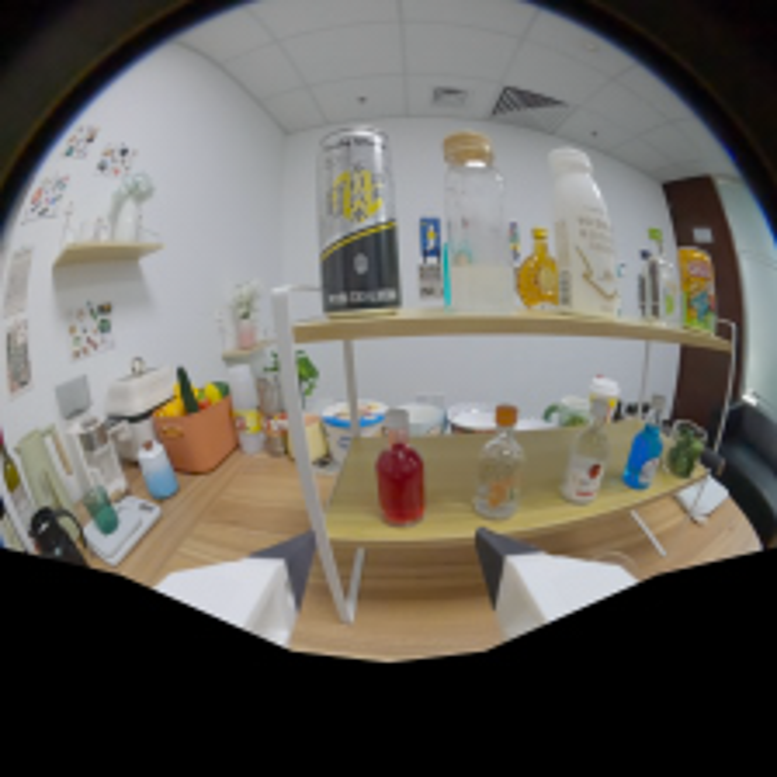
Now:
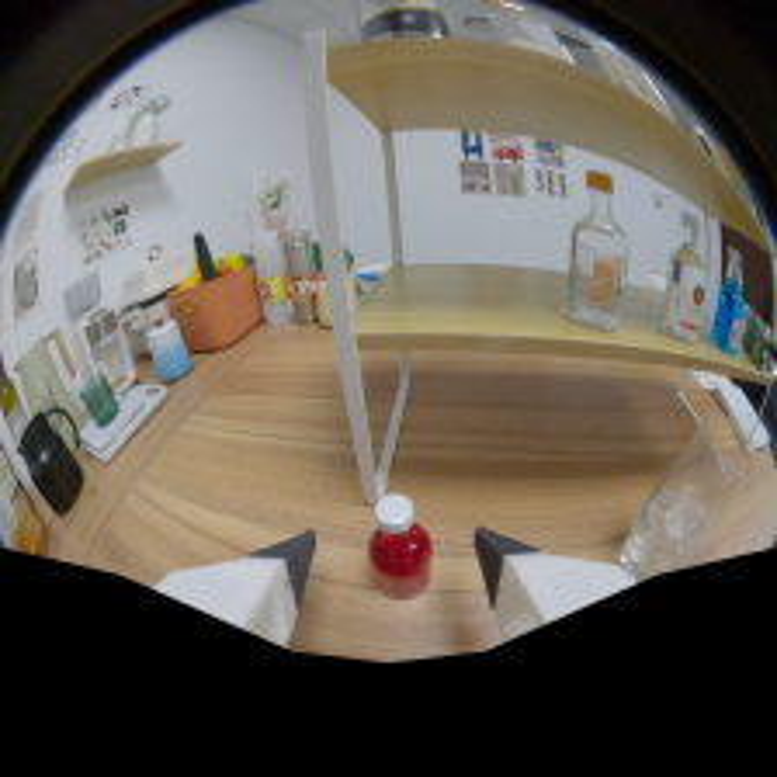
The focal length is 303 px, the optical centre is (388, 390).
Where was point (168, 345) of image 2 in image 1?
[157, 468]
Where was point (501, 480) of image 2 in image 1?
[442, 601]
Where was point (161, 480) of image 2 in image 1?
hidden
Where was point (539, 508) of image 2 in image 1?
[471, 619]
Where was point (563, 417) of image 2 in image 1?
hidden
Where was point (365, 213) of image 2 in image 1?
hidden
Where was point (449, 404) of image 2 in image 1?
hidden
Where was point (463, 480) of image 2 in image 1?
[412, 603]
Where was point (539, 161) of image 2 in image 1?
hidden
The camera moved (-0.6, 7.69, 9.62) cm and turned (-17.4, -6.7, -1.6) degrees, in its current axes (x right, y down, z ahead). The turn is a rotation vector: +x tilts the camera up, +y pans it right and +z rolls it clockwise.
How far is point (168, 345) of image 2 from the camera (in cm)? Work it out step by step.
Match in image 1: (157, 468)
Lens distortion: too large to triangulate
Estimated depth ≈ 44.5 cm
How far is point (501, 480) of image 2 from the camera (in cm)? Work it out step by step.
Match in image 1: (442, 601)
Lens distortion: too large to triangulate
Estimated depth ≈ 25.8 cm
